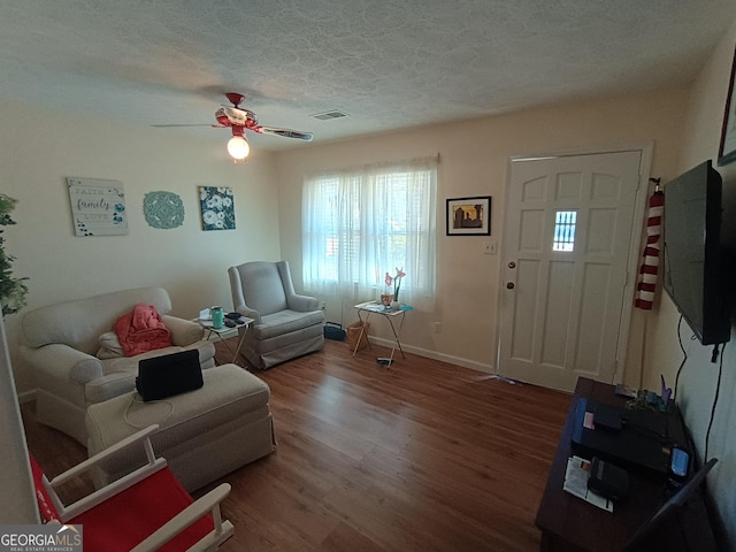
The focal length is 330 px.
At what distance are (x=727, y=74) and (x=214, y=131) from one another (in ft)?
12.9

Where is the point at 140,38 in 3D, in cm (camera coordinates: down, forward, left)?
(-121, 170, 115)

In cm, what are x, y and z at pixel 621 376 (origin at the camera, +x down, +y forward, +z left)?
(82, 274, -208)

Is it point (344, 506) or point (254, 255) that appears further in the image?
point (254, 255)

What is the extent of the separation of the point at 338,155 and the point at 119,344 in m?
2.99

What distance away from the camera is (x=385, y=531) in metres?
1.66

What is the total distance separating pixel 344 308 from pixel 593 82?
11.0 feet

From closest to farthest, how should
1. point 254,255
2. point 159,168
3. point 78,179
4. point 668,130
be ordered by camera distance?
point 668,130 → point 78,179 → point 159,168 → point 254,255

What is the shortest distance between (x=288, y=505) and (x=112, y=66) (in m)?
2.74

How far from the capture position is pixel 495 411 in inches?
106

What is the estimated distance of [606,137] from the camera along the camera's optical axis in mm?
2600

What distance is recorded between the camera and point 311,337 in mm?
3840

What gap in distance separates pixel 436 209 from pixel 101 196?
3262mm

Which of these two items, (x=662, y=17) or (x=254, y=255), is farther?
(x=254, y=255)

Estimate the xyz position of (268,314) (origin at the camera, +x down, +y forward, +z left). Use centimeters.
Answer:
(45, 393, 117)

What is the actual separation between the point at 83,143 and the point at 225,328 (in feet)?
6.99

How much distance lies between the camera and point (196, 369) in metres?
2.02

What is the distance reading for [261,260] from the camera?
15.6 ft

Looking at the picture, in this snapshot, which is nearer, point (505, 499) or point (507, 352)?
point (505, 499)

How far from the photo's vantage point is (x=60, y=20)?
154 centimetres

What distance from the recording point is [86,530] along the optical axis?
4.24ft

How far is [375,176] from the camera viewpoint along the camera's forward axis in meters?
3.81

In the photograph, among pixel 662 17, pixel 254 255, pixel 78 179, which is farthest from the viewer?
pixel 254 255
